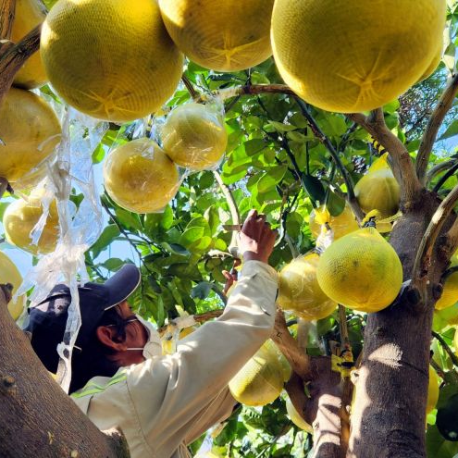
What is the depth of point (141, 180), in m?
1.842
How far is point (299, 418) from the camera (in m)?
2.447
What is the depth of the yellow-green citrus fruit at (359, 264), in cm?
156.1
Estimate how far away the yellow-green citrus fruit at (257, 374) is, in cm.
217.6
